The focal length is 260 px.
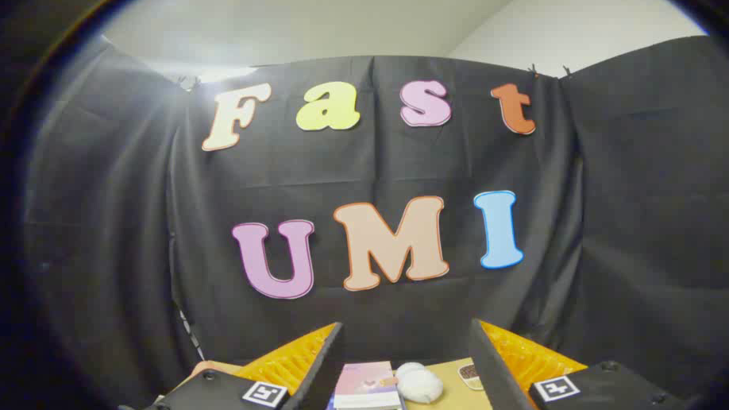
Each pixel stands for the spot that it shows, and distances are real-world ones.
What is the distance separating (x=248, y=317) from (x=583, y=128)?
1615 mm

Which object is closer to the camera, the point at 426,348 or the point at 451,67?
the point at 426,348

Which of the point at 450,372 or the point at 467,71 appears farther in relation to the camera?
the point at 467,71

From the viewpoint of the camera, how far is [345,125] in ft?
3.006

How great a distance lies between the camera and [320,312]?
2.758ft

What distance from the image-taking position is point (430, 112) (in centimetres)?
91.6

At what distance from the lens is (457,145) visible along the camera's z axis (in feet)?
2.947

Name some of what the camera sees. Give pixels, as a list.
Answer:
- cloth wall (651, 191)

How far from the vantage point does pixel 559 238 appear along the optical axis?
0.777 metres

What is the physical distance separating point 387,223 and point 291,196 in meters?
0.349

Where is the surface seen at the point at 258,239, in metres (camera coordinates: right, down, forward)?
(-0.387, 0.133, 0.881)

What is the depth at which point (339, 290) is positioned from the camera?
0.849m

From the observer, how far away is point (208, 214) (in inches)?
34.94

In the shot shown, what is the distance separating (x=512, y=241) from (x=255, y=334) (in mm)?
1053

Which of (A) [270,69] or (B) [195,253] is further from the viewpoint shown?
(A) [270,69]

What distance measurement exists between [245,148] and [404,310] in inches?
35.46

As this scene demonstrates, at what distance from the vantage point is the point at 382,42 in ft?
7.376

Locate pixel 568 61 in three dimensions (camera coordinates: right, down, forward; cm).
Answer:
(99.3, -91.8, 83.7)
